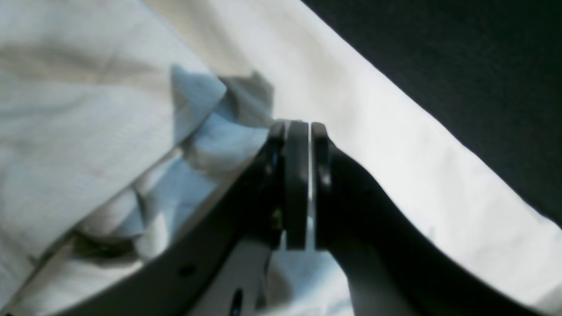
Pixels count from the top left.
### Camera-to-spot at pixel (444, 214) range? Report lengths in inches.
around 5.9 in

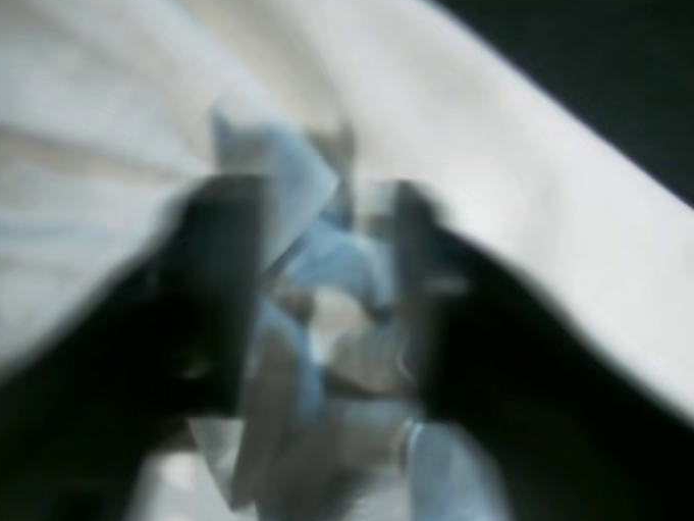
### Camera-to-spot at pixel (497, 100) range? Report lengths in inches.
around 5.7 in

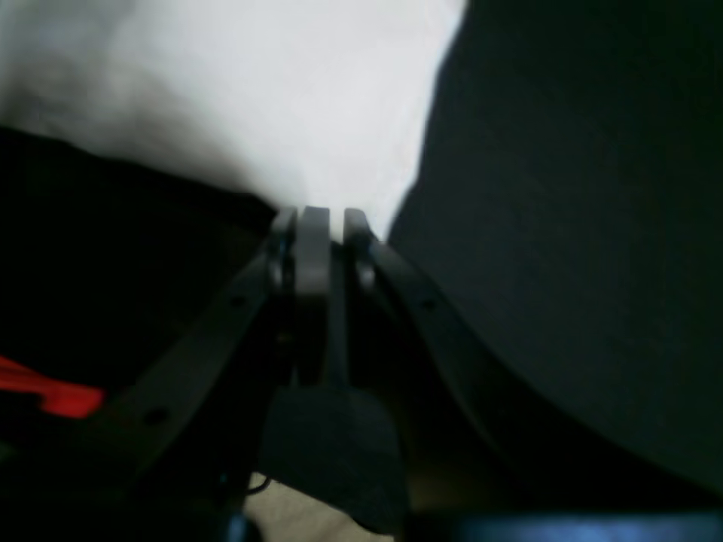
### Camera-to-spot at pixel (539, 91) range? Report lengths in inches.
around 7.2 in

